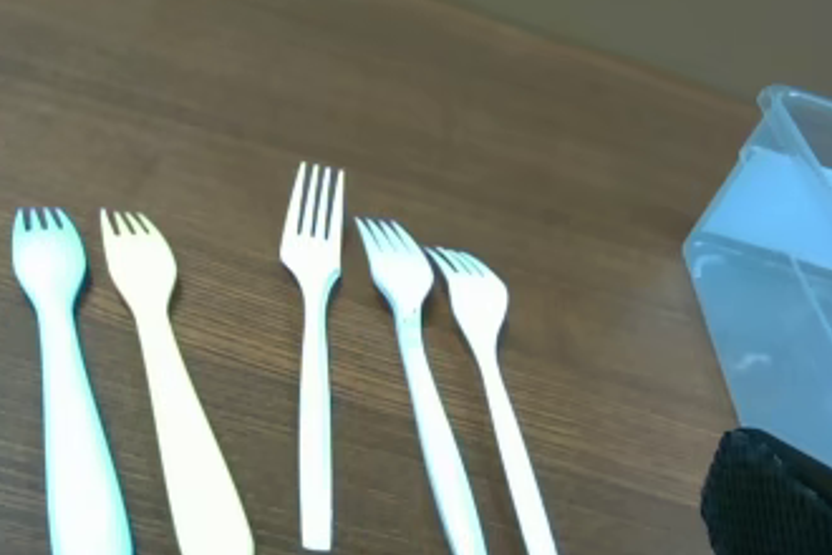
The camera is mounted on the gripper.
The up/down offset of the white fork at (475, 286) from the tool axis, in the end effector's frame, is 12.4 cm down.
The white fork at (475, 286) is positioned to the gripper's right.
